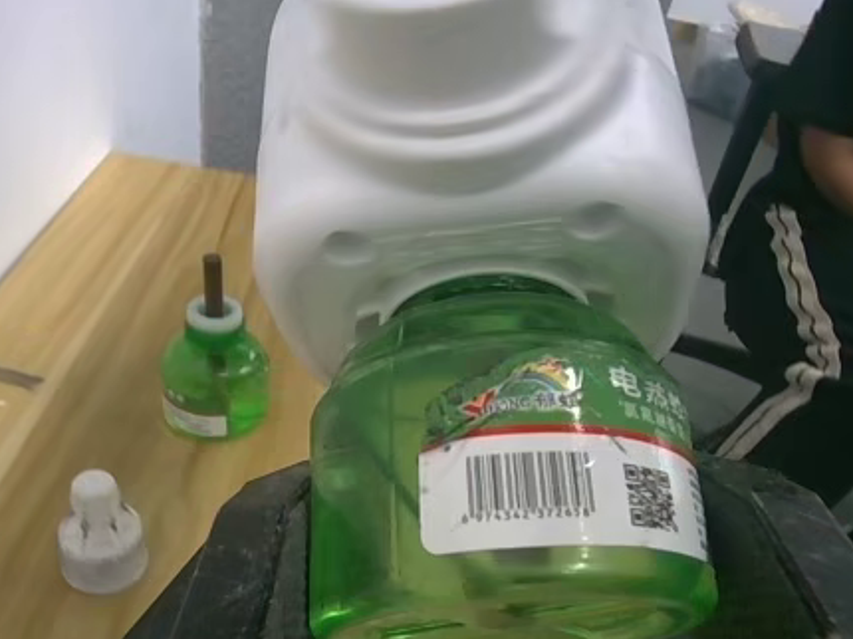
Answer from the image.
Query: Which has the larger depth value, the wick or the small white cap?
a) the wick
b) the small white cap
Result: a) the wick
Query: In the real world, how wide is the small white cap?
a) 0.025m
b) 0.044m
Result: a) 0.025m
Query: what is distance between the wick and the small white cap
a) 0.102m
b) 0.035m
c) 0.060m
d) 0.173m
Result: a) 0.102m
